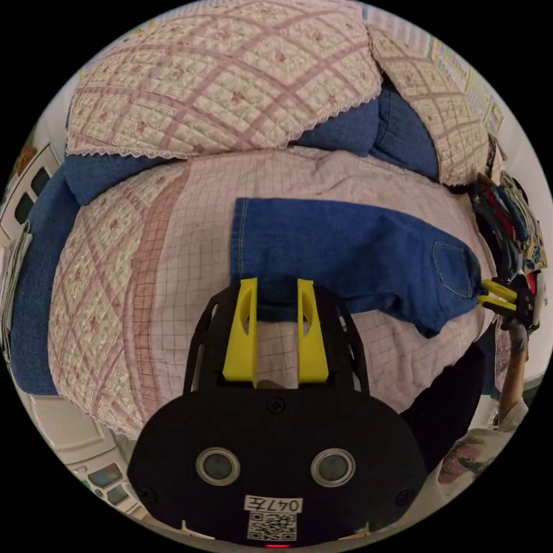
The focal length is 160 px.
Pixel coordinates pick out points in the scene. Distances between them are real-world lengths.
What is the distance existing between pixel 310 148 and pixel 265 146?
16.8cm

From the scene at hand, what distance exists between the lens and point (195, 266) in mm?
238

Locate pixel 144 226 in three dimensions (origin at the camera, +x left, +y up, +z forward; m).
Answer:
(0.278, 0.114, 0.258)

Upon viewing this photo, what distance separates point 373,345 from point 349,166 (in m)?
0.44

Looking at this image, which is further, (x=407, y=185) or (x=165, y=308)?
(x=407, y=185)

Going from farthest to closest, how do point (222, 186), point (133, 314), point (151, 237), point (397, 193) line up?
point (397, 193)
point (222, 186)
point (151, 237)
point (133, 314)

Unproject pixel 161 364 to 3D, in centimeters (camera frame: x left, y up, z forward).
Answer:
(17.4, -12.3, 18.3)

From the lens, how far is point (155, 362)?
183 mm

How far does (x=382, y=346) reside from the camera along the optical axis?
0.22 meters

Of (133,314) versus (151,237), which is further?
(151,237)

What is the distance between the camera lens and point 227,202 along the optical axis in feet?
0.94

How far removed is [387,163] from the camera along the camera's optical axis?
1.486ft

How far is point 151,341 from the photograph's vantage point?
0.627ft

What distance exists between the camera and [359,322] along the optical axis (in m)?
0.23

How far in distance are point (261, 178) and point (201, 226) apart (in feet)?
0.56

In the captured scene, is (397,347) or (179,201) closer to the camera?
(397,347)

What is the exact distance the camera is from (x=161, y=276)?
0.23 metres

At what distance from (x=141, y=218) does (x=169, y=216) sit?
0.10 metres

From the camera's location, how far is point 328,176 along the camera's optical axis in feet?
1.08

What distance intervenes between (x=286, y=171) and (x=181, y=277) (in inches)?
12.58

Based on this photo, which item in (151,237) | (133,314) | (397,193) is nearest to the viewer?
(133,314)

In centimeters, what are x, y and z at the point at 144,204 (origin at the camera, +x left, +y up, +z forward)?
(32.8, 18.8, 28.8)

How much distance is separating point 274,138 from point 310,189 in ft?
0.60
